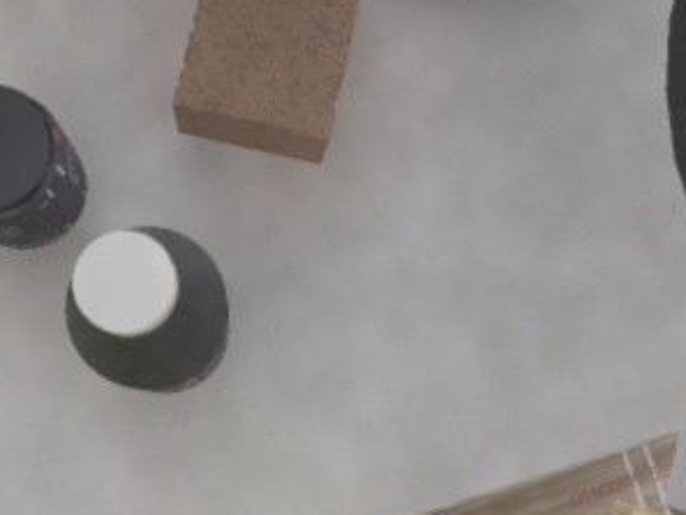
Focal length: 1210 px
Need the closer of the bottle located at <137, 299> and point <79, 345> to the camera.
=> The bottle located at <137, 299>.
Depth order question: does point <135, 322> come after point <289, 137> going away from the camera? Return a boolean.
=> False
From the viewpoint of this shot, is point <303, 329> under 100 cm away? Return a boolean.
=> True
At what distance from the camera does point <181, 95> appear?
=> About 53.7 cm.
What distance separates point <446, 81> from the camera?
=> About 60.9 cm.
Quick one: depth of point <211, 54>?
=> About 54.1 cm.
